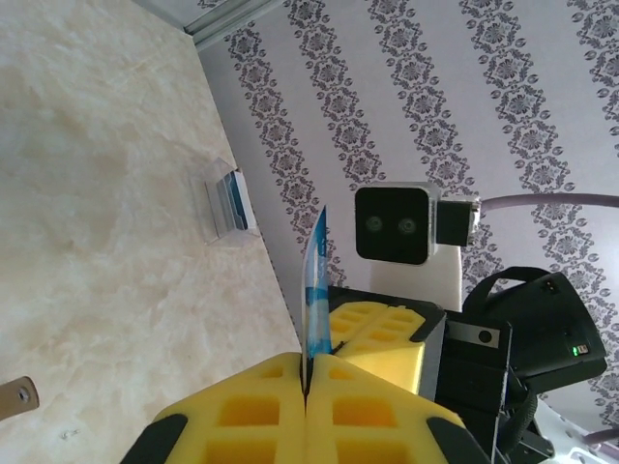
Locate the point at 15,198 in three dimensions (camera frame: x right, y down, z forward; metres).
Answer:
(-0.233, -0.030, 0.305)

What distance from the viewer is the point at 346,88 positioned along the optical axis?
68.0 cm

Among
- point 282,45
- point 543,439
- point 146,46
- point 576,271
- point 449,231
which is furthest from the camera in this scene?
point 282,45

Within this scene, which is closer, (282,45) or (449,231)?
(449,231)

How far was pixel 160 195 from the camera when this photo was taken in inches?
18.57

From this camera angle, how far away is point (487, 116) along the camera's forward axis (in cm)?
61.3

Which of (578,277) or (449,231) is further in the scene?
(578,277)

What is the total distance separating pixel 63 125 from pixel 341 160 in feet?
1.481

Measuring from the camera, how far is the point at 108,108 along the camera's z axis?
1.431 ft

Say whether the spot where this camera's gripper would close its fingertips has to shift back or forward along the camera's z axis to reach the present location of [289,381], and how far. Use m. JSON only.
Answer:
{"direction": "back", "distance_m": 0.018}

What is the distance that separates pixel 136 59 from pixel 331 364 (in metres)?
0.559

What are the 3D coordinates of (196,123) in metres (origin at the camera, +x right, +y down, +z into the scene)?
(-0.171, -0.180, 0.611)

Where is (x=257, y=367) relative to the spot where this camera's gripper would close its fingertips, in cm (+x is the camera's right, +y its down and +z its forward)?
(-1.1, -0.6, -1.2)

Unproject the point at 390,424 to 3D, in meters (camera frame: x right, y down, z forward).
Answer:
(0.015, 0.033, 0.066)

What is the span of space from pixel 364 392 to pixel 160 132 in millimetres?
516

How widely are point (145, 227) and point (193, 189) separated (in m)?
0.129

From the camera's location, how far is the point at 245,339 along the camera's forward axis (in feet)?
1.782

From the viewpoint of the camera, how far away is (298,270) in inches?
29.57

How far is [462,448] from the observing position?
0.179ft

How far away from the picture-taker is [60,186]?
13.65 inches

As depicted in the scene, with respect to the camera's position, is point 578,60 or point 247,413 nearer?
point 247,413

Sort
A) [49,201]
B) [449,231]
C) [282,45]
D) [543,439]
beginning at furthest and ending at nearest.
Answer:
[282,45]
[49,201]
[543,439]
[449,231]

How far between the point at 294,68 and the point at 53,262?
21.55 inches

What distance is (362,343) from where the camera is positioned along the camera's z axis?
0.463 feet

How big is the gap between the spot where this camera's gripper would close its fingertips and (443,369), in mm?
122

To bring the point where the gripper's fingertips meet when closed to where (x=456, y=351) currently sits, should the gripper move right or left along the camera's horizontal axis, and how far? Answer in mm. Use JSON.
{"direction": "right", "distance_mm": 77}

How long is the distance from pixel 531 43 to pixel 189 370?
26.51 inches
